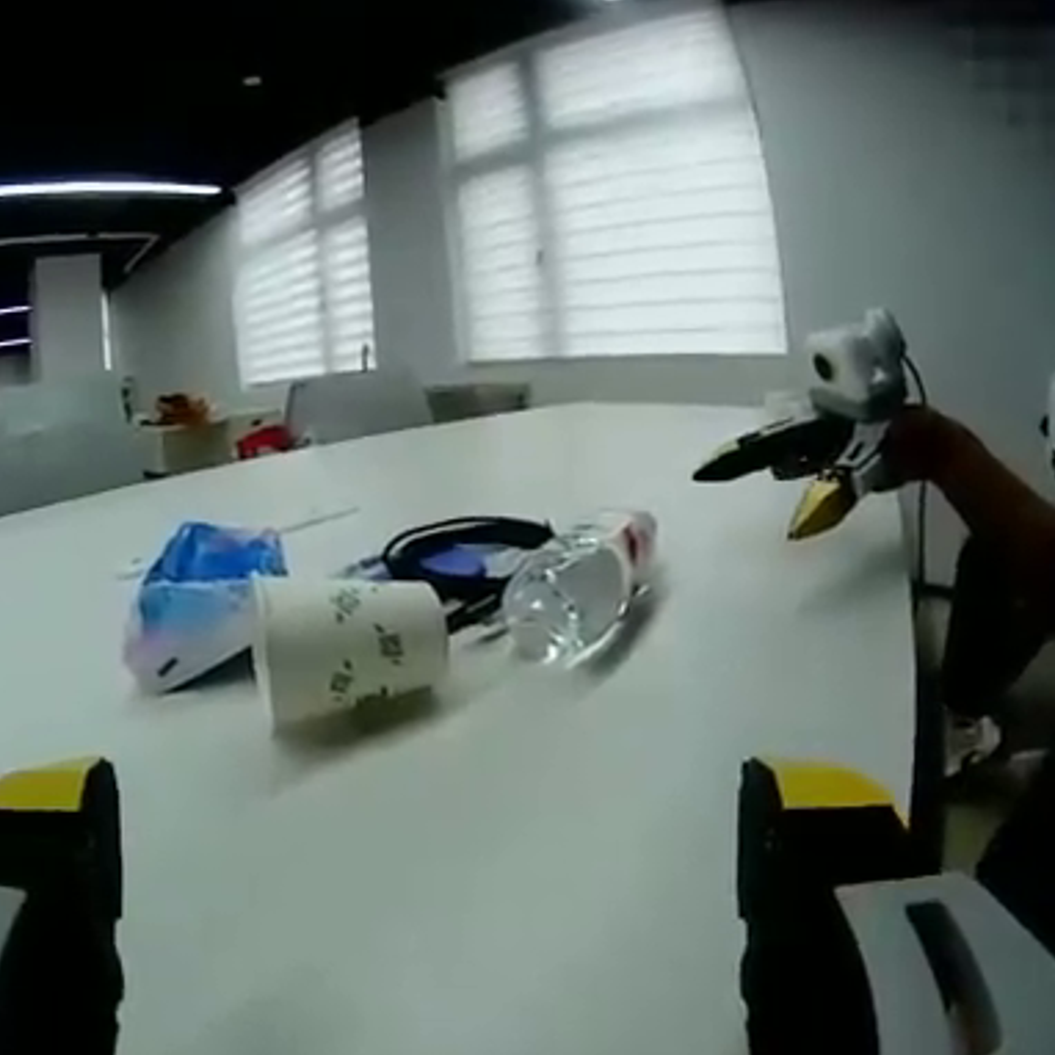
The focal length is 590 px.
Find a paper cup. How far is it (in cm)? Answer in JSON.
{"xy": [352, 650], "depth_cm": 24.0}
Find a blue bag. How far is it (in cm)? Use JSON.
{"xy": [189, 600], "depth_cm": 27.8}
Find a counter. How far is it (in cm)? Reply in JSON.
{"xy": [258, 904], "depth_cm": 14.9}
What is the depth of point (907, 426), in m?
0.336
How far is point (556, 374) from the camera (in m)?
2.697
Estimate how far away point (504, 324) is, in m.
2.854
